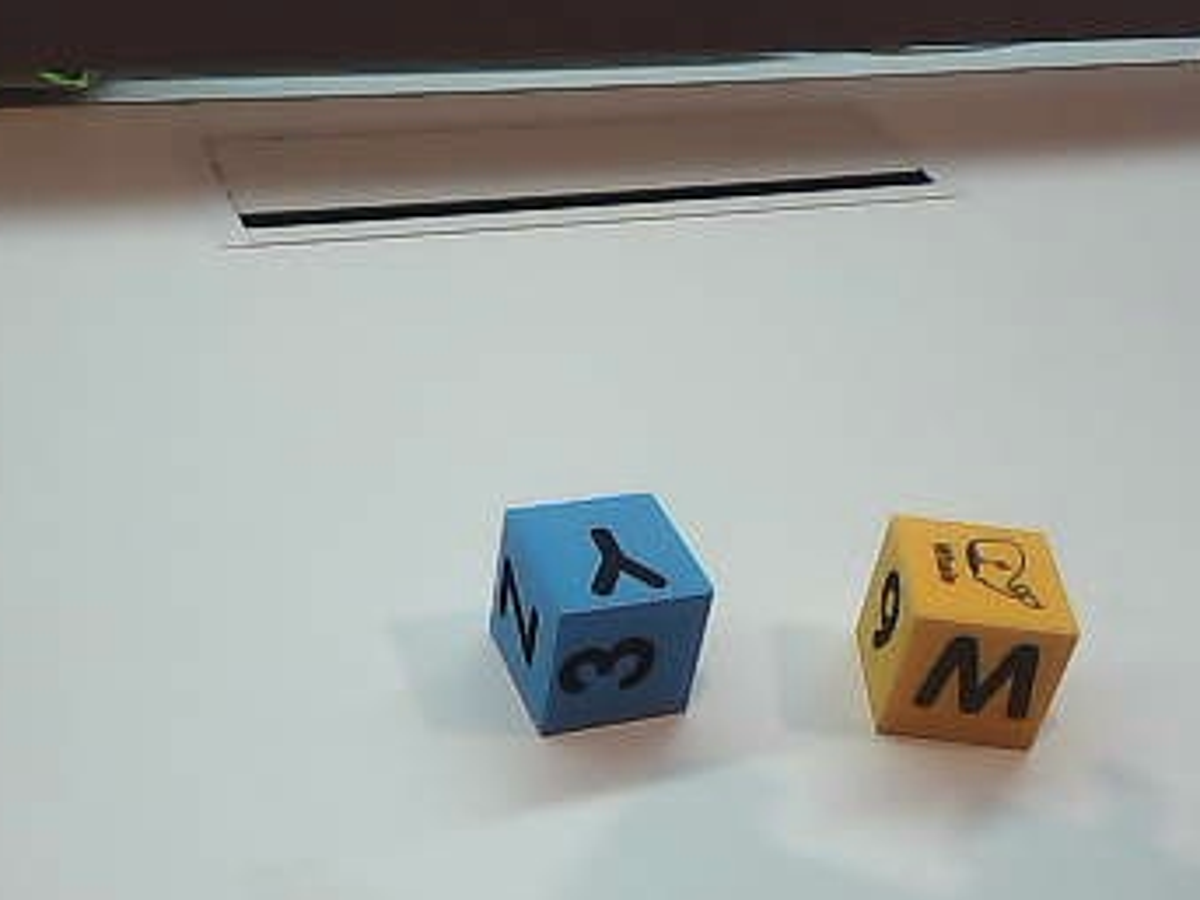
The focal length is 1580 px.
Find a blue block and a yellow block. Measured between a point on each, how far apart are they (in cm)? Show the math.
Blue block: pixel (603, 618), depth ≈ 46.1 cm
Yellow block: pixel (963, 628), depth ≈ 47.5 cm
Offset in the image plane ≈ 10.8 cm
Depth offset = 47.5 − 46.1 = 1.4 cm
Distance = √(offset in the image plane² + depth offset²) = √(10.8² + 1.4²) = 10.9 cm
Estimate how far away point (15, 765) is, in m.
0.45
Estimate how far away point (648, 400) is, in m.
0.64
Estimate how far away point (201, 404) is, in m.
0.60
